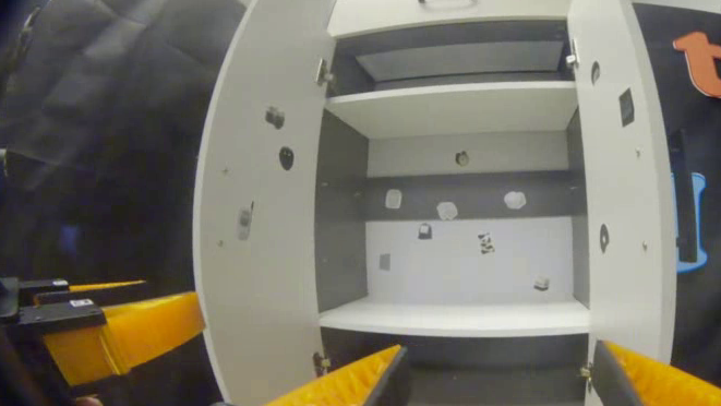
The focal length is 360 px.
The distance from the camera to the point at (293, 200) comes out to 553mm.
Comparing how far the point at (337, 248) and the point at (612, 393) are from the camera, the farther is the point at (337, 248).
The estimated depth of the point at (499, 375) from the camera is 702mm.
When the point at (362, 52) and the point at (250, 311) are compared by camera distance, the farther is the point at (362, 52).
From the lens, the point at (527, 305) is about 648mm away.
